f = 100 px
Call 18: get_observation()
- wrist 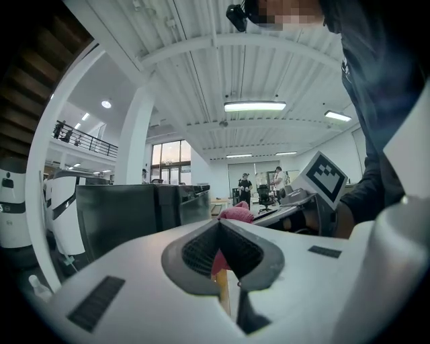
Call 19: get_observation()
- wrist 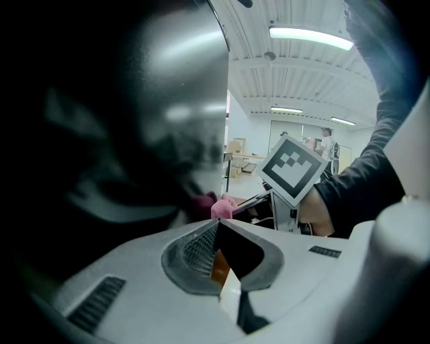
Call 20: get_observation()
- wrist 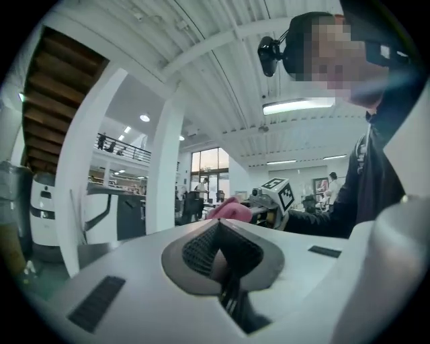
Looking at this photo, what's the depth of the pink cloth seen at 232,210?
~18 cm
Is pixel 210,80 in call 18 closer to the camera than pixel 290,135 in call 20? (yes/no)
yes
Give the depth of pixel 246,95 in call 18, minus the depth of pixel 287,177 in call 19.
162 cm
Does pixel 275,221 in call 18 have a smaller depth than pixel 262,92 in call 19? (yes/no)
yes
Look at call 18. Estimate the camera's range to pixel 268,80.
~133 cm
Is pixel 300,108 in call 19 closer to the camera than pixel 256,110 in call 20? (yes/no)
no
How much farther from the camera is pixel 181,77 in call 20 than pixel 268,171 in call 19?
99 cm
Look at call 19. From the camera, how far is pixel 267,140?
~475 cm
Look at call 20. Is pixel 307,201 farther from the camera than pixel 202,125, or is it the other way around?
pixel 307,201
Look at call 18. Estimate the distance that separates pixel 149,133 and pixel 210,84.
~632 cm
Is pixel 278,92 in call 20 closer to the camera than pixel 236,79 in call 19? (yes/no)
yes
